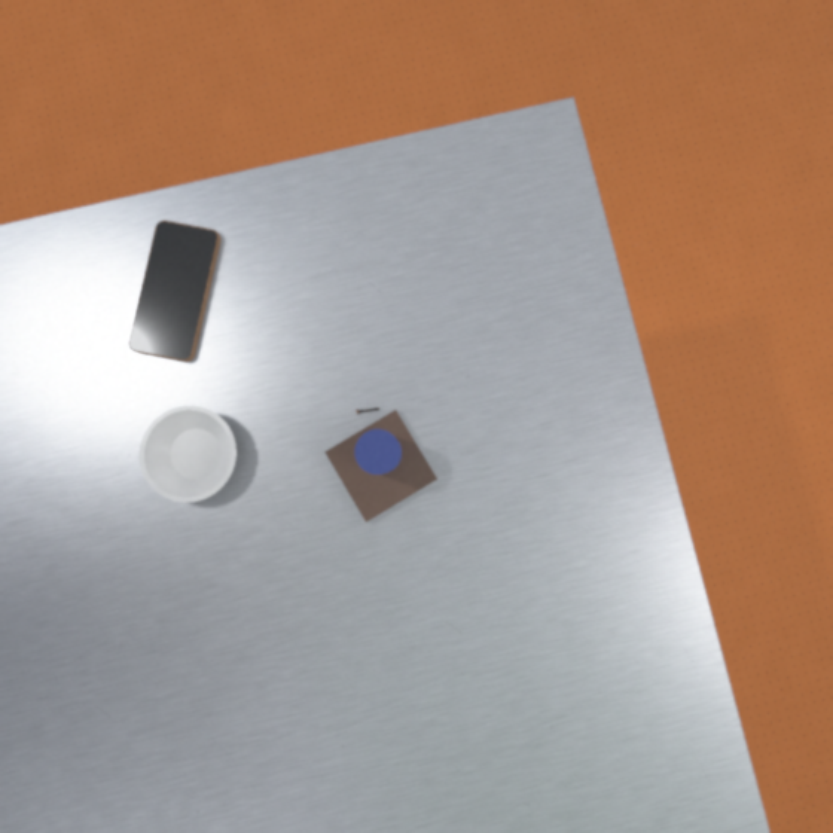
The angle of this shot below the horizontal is 85°.
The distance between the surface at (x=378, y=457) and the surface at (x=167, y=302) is 28.3 cm.
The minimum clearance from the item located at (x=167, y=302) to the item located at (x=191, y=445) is 5.1 cm.
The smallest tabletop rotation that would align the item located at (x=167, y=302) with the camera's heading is 11°.
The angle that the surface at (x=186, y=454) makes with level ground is 0°.
